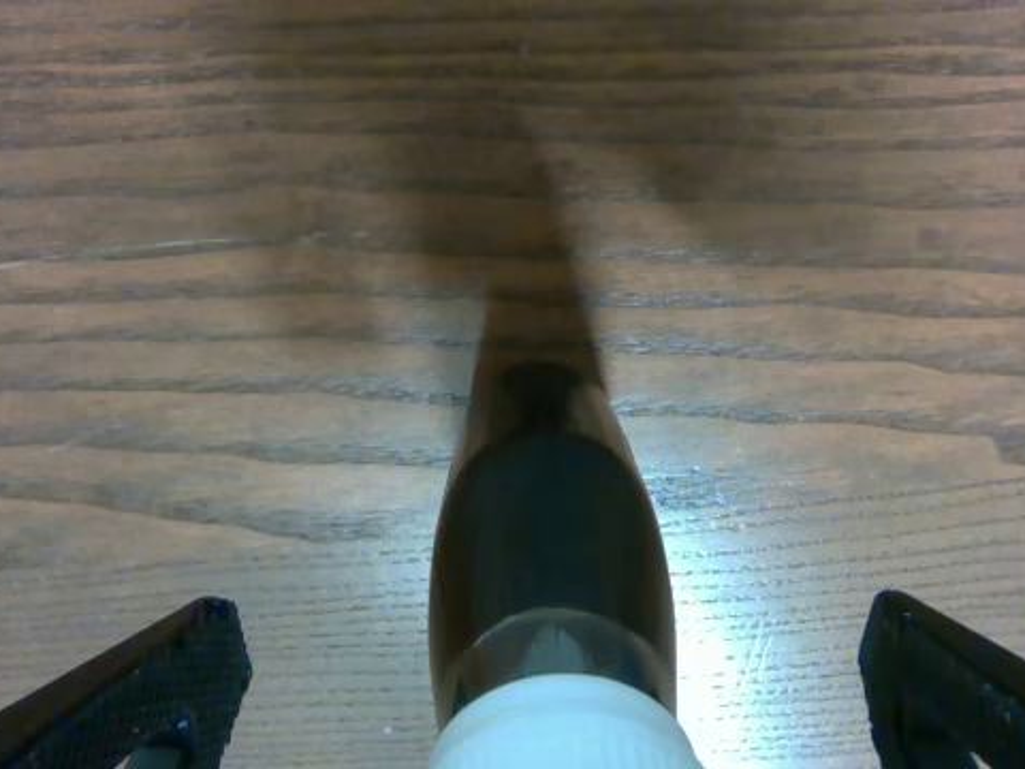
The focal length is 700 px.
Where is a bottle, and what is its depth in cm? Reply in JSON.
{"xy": [554, 601], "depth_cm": 7.7}
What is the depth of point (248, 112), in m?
0.14
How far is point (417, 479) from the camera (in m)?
0.16
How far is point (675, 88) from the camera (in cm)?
14.0
